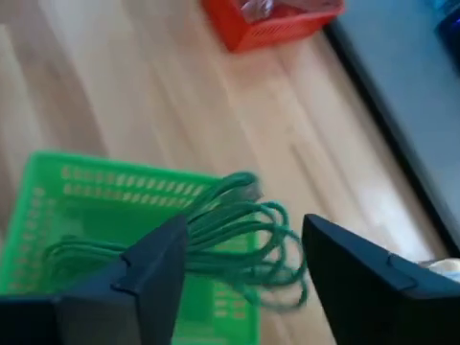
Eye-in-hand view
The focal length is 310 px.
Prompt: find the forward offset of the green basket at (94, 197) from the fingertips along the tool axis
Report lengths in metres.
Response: 0.115m.

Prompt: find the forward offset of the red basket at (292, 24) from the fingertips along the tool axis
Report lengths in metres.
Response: 0.280m.

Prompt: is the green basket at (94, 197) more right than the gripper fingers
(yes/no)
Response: No.

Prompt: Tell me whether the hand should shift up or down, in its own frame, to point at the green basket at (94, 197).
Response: Down.

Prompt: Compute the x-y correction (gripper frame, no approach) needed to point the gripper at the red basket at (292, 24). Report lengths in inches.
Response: Right by 2.7in; up by 3.5in.

